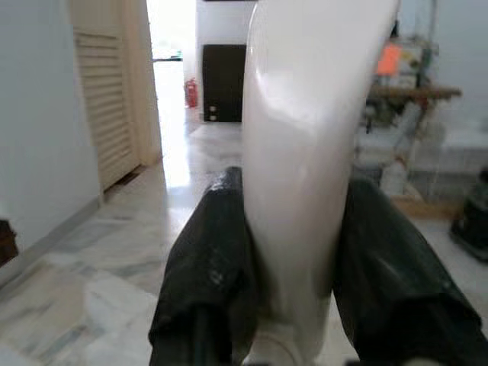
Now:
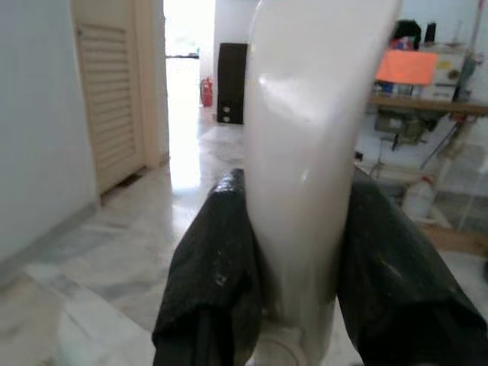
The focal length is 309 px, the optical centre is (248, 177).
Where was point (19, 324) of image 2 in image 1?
[49, 301]
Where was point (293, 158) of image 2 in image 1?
moved
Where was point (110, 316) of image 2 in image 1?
[128, 290]
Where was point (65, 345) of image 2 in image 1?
[92, 315]
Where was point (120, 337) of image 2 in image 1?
[140, 306]
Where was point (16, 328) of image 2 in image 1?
[47, 304]
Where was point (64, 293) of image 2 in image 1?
[84, 275]
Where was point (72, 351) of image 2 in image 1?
[100, 319]
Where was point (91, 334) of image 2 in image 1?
[114, 305]
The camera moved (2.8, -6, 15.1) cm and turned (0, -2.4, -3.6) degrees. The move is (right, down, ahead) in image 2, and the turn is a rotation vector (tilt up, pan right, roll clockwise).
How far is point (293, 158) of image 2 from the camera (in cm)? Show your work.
In image 1: it moved, so can't triangulate
Depth by eye ≈ 5.5 cm
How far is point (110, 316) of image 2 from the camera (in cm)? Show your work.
In image 1: (128, 290)
Lens distortion: small
Without the rotation = (128, 290) rotated by (0, 2.4, 3.6) degrees = (136, 281)
Disparity in y = 281 - 316 = -35 px
Pixels from centre = 281 - 177 = 104 px
Depth = (focal length * move down - pixels from centre * move ahead) / disparity = (309 * (-6) - 104 * 15.1) / (-35) = (-1854 - 1570.4) / (-35) = -3424.4 / (-35) = 97.8 cm
